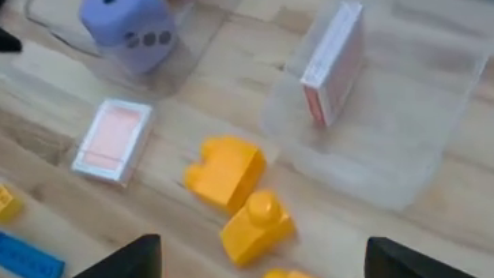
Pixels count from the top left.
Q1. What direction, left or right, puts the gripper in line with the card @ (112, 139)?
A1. Left

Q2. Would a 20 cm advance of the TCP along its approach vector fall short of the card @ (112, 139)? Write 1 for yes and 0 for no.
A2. 1

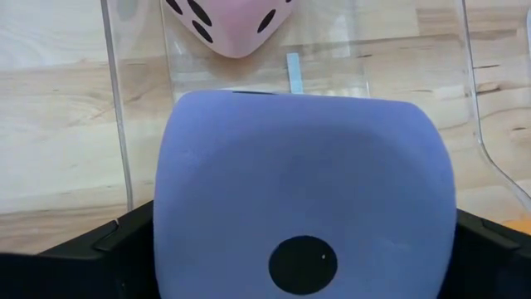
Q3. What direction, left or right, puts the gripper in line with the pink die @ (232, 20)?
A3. Left

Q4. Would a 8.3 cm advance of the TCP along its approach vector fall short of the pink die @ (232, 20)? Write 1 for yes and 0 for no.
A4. 0

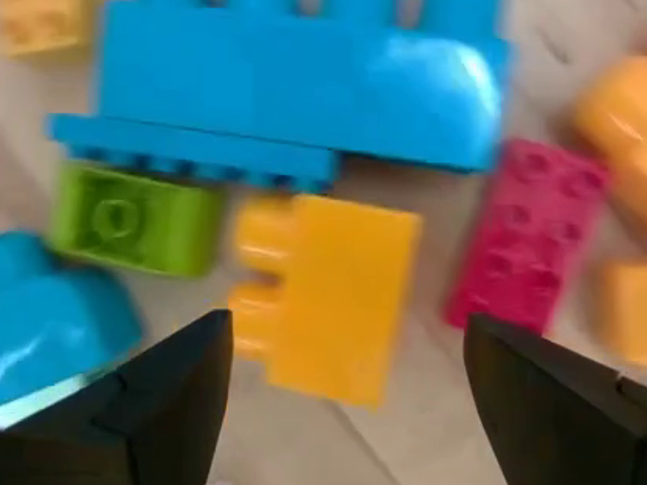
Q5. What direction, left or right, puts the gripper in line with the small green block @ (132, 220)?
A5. Left

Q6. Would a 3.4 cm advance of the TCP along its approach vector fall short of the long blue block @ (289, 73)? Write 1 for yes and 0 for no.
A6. 1

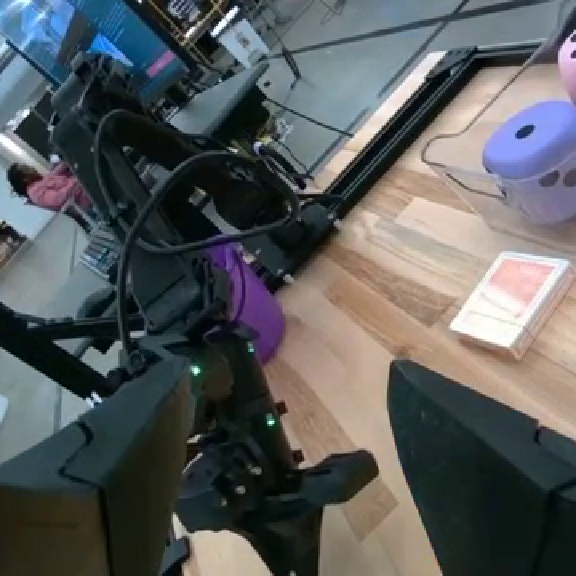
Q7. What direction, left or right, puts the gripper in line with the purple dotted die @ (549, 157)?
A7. Right

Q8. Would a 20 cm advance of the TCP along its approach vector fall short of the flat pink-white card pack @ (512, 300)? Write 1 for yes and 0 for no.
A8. 1

